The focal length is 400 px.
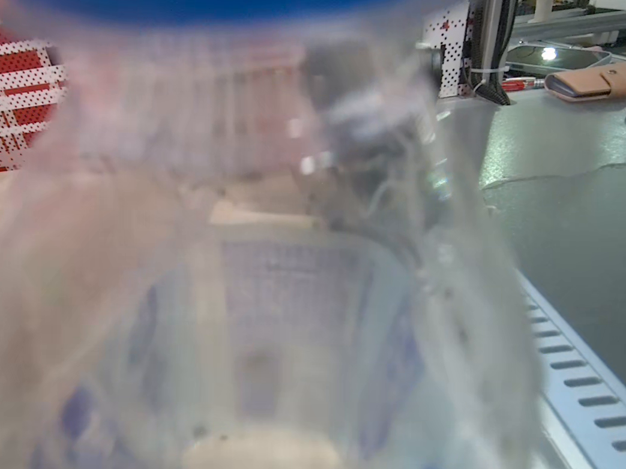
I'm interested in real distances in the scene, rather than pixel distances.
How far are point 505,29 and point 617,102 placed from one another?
0.17 metres

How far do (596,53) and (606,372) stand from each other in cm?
70.2

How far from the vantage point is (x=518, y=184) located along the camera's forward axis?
410 mm

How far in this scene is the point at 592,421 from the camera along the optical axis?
20.0 cm

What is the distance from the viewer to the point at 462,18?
624 mm

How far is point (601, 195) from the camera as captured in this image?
1.256 feet

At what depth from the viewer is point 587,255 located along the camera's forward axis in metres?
0.31

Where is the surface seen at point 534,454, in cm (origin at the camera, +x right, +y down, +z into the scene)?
(9.6, 9.1, 18.8)

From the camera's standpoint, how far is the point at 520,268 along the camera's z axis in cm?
29.7

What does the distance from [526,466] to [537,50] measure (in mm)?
816

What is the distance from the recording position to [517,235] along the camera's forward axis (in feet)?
1.09

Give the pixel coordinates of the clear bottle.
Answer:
(238, 339)

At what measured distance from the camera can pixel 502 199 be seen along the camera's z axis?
1.260 ft

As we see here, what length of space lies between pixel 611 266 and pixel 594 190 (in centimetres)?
11.8

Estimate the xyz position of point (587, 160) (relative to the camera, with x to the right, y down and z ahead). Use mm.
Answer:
(268, -67, 448)
